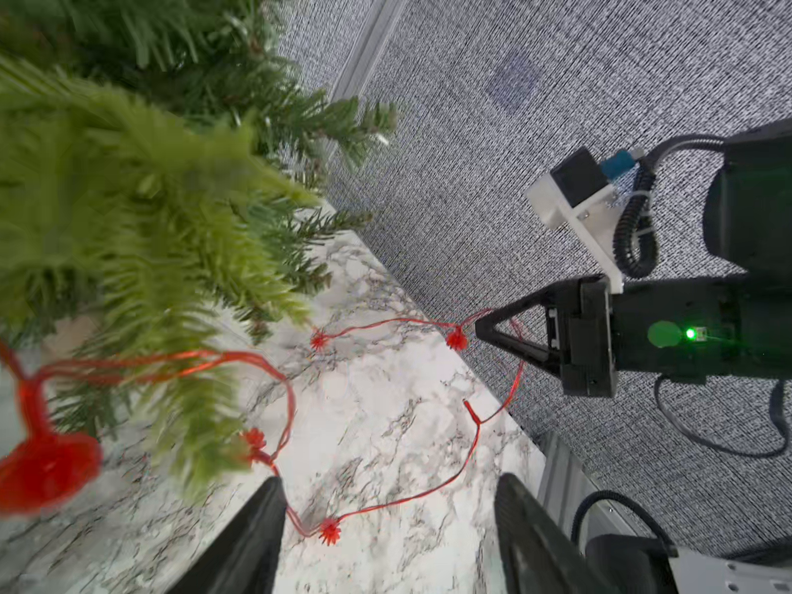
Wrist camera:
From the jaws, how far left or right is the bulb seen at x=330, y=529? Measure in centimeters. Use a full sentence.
The lateral shift required before the jaws line up with the bulb seen at x=330, y=529 is 4.7 centimeters to the left.
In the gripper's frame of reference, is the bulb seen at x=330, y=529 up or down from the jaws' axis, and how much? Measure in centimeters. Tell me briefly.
Move the gripper 21.5 centimeters down.
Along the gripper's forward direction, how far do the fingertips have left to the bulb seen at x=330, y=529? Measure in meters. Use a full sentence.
The remaining forward travel before the fingers are even with the bulb seen at x=330, y=529 is 0.117 meters.
